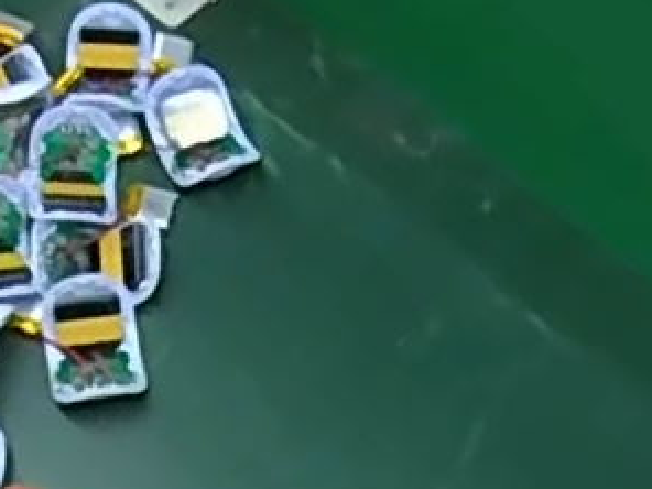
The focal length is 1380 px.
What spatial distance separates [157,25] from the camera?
0.492 m

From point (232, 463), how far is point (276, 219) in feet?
0.287

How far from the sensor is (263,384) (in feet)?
1.496

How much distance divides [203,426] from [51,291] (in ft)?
0.216

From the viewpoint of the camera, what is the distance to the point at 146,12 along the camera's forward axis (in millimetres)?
493

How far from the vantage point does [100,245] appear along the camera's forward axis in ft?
1.501

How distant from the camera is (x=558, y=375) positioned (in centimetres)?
46.3

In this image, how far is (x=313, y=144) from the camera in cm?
49.2

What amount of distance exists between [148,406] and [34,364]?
4.0 centimetres

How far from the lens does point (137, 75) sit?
0.490m

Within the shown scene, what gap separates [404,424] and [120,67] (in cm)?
16.0

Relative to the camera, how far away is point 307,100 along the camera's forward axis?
0.503 metres

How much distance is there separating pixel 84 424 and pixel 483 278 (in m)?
0.141

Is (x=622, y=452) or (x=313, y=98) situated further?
(x=313, y=98)

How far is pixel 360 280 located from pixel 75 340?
0.098 metres

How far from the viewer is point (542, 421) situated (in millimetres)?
457

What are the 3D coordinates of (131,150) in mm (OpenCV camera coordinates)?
(-67, -33, 477)

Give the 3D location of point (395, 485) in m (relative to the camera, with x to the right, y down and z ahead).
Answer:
(0.021, 0.076, 0.445)

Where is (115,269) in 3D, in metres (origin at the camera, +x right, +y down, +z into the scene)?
(-0.069, 0.008, 0.454)
